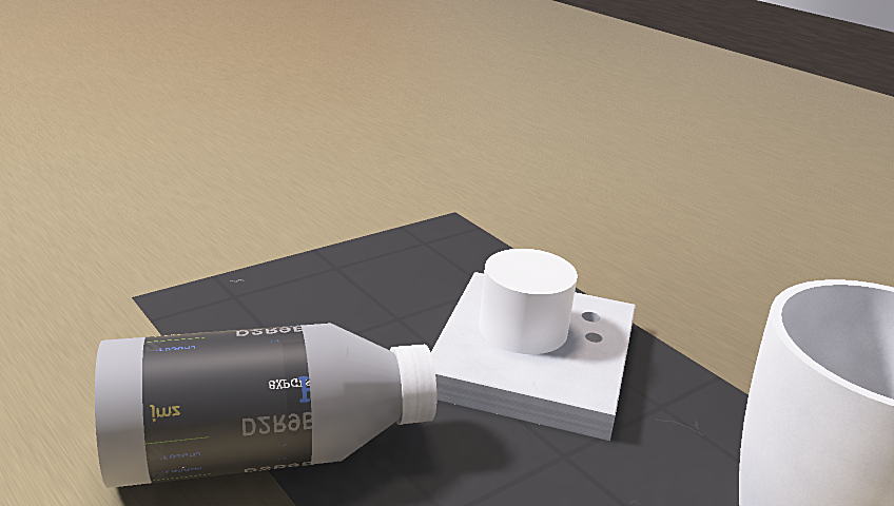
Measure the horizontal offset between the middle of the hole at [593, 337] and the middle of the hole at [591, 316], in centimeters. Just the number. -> 1.8
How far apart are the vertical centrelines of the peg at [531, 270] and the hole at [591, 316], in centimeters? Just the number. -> 3.7
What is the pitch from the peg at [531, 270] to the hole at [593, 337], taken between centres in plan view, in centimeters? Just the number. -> 3.3
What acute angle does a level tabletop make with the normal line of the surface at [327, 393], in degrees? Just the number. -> 37
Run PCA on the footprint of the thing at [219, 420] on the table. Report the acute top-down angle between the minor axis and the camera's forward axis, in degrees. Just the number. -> 14
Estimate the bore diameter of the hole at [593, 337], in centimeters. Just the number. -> 0.8
